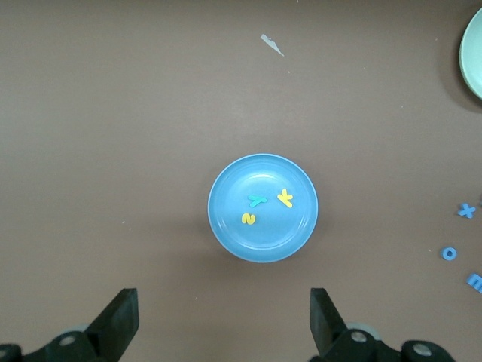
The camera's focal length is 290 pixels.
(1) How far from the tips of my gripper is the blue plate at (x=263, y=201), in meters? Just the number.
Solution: 0.379
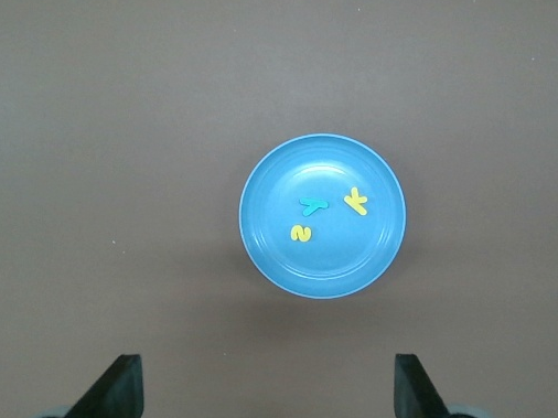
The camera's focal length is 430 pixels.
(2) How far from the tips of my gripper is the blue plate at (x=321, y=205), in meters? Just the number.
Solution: 0.365
